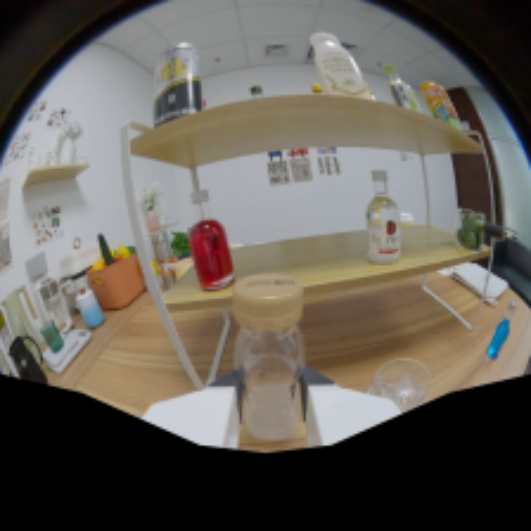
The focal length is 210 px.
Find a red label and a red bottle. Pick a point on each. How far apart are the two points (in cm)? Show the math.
Red label: pixel (382, 224), depth ≈ 17.9 cm
Red bottle: pixel (212, 254), depth ≈ 19.0 cm
Offset across the image ≈ 16.9 cm
Depth offset = 19.0 - 17.9 = 1.1 cm
Straight-line distance = √(offset across the image² + depth offset²) = √(16.9² + 1.1²) = 16.9 cm
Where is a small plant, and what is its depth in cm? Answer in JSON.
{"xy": [181, 245], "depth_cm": 130.5}
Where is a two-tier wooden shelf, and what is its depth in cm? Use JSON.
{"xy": [309, 119], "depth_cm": 16.8}
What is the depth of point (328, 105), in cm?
13.0
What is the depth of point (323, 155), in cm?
175.1
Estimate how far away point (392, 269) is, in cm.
18.0
